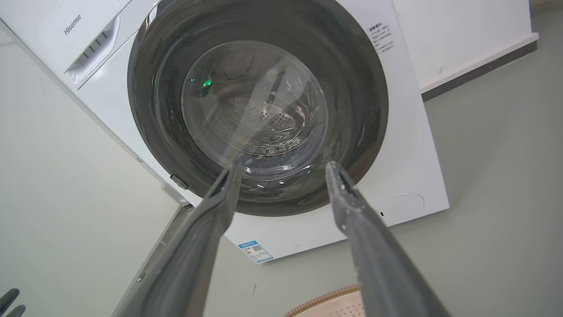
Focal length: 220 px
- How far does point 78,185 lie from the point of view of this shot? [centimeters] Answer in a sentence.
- The distance from the camera to point 78,185 comes out to 103.1 cm.
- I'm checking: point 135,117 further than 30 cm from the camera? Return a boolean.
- true
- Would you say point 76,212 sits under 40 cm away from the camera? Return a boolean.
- false
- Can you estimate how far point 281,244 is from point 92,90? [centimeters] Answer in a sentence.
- As the crow flies, point 92,90 to point 281,244 is 64.8 cm.
